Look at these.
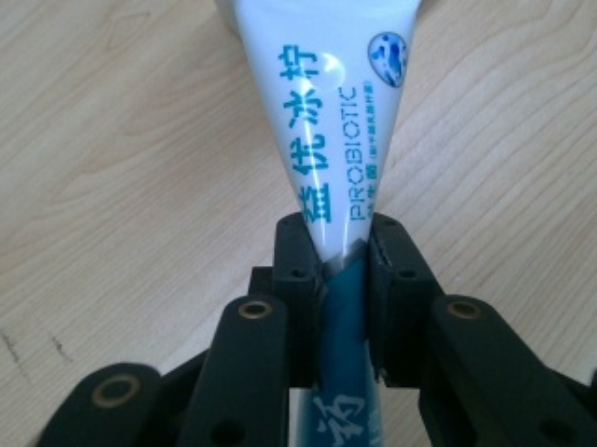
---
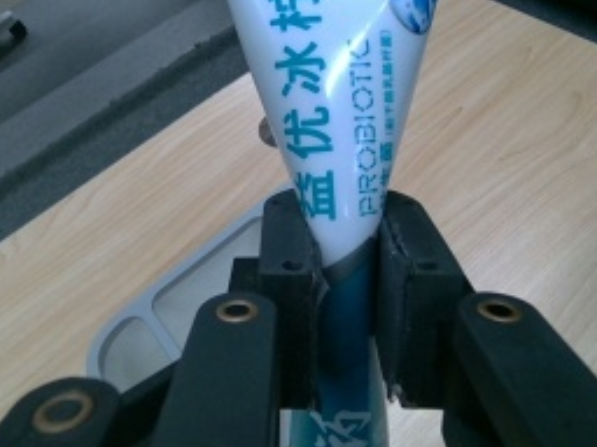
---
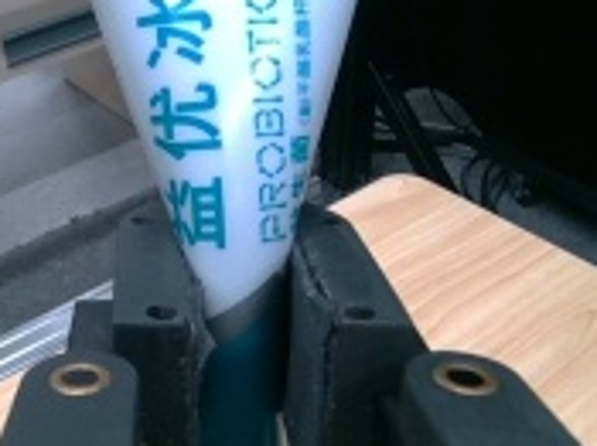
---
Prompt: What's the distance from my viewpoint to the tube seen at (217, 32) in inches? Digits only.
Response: 3.1

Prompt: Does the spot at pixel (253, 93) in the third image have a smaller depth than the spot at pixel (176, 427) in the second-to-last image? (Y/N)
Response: N

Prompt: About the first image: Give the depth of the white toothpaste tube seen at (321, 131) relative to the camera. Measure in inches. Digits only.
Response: 3.3

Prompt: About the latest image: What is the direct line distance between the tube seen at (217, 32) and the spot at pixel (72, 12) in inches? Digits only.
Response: 56.2

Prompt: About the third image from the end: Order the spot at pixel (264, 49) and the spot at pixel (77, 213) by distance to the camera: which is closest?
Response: spot at pixel (264, 49)

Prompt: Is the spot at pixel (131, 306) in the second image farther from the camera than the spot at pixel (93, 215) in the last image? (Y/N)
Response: N

